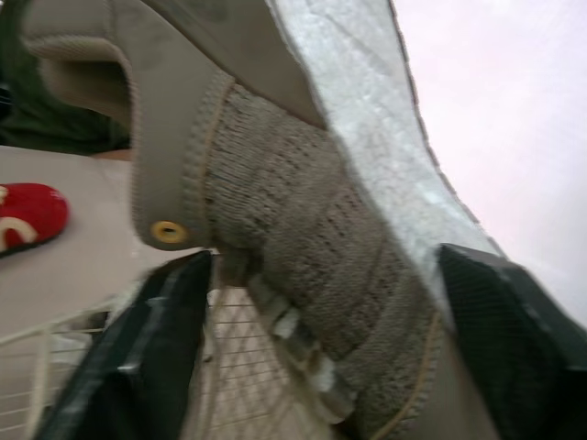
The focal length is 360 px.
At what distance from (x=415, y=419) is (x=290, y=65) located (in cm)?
10.4

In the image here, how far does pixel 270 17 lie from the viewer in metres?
0.11

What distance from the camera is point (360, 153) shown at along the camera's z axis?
4.16 inches

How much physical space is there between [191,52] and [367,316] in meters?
0.09

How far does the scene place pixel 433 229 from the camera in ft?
0.35

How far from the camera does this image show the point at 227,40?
0.334 feet

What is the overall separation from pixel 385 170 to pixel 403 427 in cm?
7.0

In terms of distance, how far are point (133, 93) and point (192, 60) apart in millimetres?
18

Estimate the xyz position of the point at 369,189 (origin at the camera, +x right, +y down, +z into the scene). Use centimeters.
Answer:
(2.2, -0.9, 10.3)

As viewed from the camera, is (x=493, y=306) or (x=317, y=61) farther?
(x=317, y=61)

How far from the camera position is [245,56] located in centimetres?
10.3

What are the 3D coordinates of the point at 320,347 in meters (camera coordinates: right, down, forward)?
(0.008, 0.037, 0.104)

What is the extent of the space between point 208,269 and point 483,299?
0.232 feet

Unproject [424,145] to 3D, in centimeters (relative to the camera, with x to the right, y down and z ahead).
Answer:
(4.4, -2.5, 12.0)

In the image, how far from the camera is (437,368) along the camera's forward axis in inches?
3.61

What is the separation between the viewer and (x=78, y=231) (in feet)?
1.35

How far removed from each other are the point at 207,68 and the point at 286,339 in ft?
0.26

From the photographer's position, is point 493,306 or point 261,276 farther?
point 261,276

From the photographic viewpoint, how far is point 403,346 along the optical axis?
3.78 inches

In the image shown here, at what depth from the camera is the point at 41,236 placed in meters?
0.36
